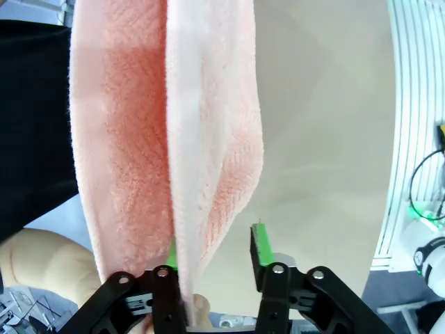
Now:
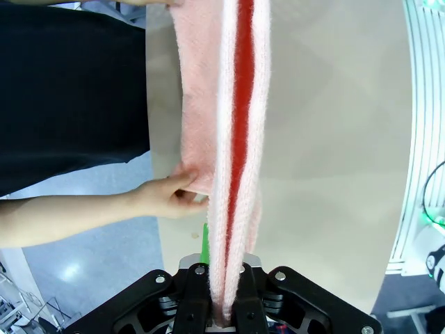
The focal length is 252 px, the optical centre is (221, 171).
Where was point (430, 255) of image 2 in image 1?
[418, 250]
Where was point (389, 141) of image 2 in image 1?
[371, 131]
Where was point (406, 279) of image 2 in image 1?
[394, 275]
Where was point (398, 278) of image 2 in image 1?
[386, 274]
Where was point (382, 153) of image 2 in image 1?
[363, 143]
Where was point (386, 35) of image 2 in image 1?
[366, 21]
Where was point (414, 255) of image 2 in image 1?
[401, 250]
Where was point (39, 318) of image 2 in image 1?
[30, 317]
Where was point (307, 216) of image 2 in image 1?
[284, 209]
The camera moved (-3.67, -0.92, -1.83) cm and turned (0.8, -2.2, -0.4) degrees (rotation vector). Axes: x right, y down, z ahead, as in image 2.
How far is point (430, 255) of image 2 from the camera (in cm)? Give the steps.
In image 1: (418, 250)
Lens distortion: too large to triangulate
Depth ≈ 49.6 cm
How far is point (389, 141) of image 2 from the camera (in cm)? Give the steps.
In image 1: (371, 131)
Lens distortion: too large to triangulate
Depth ≈ 45.0 cm
